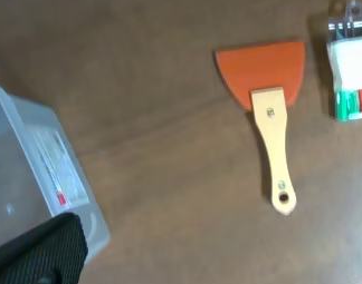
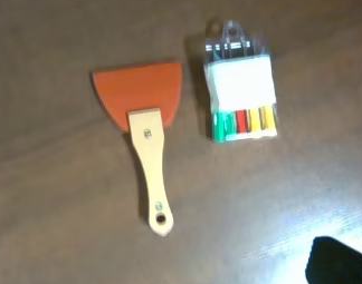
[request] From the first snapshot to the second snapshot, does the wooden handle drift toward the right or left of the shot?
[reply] Left
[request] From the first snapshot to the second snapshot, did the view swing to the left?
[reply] No
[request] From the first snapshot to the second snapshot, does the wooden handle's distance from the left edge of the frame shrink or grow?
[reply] Shrink
